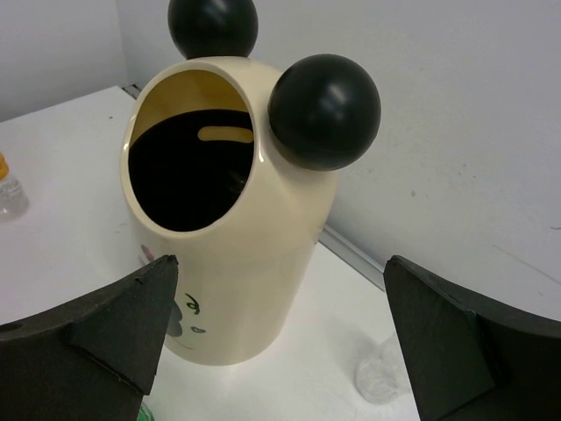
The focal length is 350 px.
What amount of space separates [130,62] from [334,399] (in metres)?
0.86

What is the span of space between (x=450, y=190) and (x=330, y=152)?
1.137ft

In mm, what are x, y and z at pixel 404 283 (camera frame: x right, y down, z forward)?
(43, 25, 126)

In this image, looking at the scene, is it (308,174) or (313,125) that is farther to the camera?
(308,174)

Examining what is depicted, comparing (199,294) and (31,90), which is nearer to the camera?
(199,294)

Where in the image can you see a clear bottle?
[379,379]

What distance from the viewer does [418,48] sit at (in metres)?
0.43

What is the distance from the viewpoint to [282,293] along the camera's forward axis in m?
0.35

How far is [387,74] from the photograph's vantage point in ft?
1.54

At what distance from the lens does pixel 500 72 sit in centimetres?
38.6

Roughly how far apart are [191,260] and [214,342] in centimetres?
16.0

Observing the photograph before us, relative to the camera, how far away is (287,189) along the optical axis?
248 millimetres

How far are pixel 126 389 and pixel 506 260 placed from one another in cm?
53.1

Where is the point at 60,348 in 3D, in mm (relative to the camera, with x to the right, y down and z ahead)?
(-47, 28, 72)

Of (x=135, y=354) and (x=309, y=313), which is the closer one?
(x=135, y=354)

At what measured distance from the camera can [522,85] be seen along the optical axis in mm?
379

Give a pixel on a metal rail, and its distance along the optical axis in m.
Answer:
(351,254), 0.631 m

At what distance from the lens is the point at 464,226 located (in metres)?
0.51

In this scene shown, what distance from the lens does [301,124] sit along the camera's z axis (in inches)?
8.27
